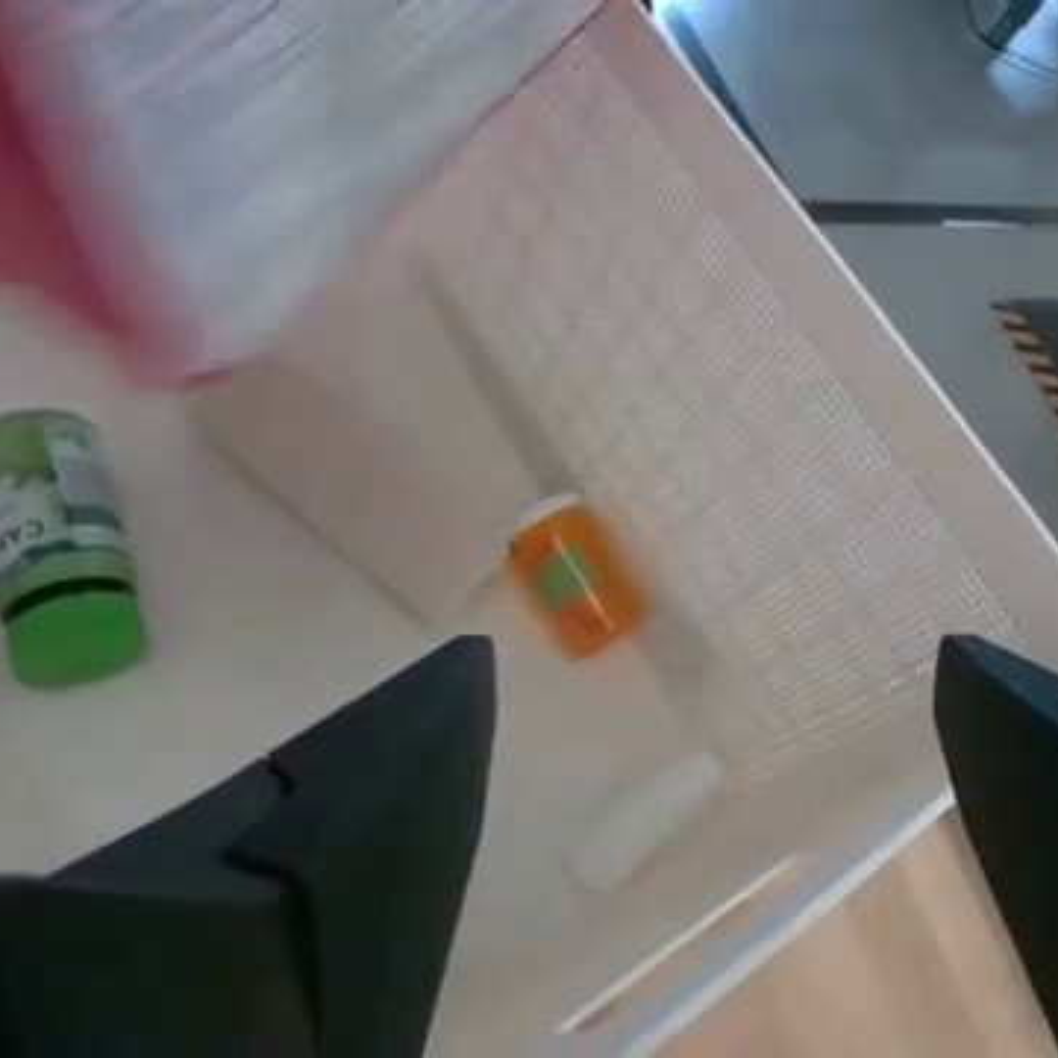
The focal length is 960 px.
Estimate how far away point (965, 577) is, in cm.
32.0
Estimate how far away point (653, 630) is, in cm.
44.5
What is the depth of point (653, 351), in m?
0.399
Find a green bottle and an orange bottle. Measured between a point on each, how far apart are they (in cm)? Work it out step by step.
Green bottle: at (48, 551), depth ~ 33.6 cm
Orange bottle: at (571, 577), depth ~ 43.4 cm
Gap in the image plane ~ 17.7 cm
Depth gap = 43.4 - 33.6 = 9.8 cm
Distance = sqrt(gap in the image plane**2 + depth gap**2) = sqrt(17.7**2 + 9.8**2) = 20.2 cm
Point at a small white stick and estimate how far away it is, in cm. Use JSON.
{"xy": [653, 818], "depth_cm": 41.3}
